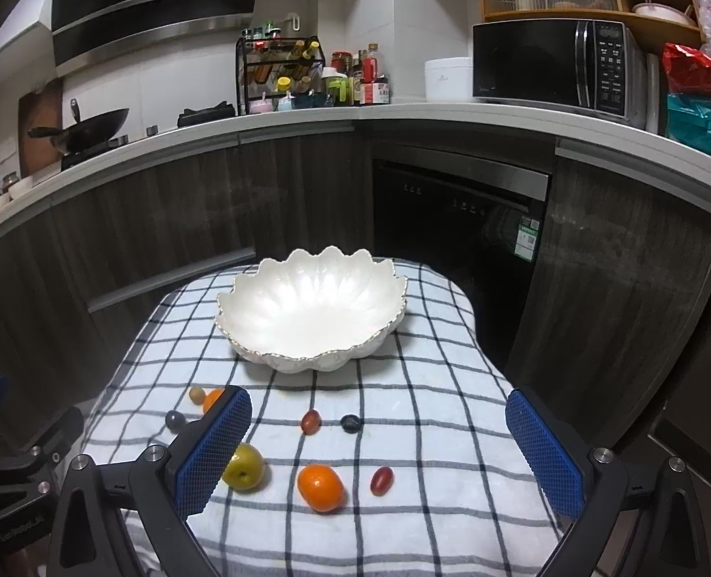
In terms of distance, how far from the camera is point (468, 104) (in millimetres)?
508

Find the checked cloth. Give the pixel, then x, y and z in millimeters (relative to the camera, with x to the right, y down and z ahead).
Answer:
(425, 527), at (56, 206, 203)

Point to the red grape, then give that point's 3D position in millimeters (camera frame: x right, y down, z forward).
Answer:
(382, 481), at (22, 178, 246)

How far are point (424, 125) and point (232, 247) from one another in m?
0.636

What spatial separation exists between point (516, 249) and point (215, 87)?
1.320 metres

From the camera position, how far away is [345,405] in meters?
0.348

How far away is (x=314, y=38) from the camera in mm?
976

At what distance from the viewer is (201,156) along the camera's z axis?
713 mm

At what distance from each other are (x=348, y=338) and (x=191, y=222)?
62.4cm

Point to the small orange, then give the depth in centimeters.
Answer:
[320,488], 22.2 centimeters

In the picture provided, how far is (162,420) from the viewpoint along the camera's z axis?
0.318 meters

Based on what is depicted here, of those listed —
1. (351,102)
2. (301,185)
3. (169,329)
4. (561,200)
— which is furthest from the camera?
(351,102)

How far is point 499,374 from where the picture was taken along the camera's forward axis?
36.6cm

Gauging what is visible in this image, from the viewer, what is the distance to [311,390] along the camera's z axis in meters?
0.372

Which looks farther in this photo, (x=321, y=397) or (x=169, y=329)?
(x=169, y=329)

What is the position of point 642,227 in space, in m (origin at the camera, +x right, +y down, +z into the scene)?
(0.428, -0.098, 0.311)

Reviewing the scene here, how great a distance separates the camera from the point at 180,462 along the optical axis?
0.065 metres

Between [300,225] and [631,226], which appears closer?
[631,226]

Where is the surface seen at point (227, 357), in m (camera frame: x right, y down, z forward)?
(-0.191, 0.101, 0.426)

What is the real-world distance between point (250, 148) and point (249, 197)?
14.5 centimetres
